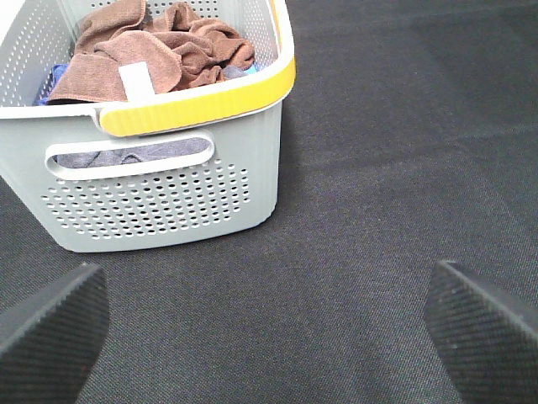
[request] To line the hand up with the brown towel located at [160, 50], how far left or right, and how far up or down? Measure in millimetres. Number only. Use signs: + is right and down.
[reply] [-105, -48]
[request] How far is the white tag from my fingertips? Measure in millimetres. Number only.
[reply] 338
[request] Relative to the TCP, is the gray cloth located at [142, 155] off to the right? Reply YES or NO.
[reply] NO
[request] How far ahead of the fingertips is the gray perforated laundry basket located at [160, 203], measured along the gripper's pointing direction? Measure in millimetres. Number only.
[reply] 234
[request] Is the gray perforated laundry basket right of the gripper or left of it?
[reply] left
